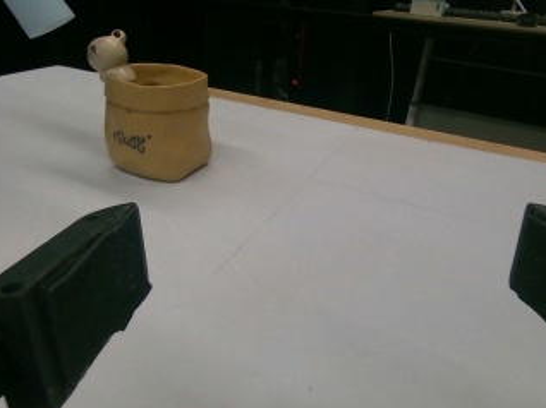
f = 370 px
Edge to edge, the tan pot located at <157, 107> spans 7.8 centimetres.
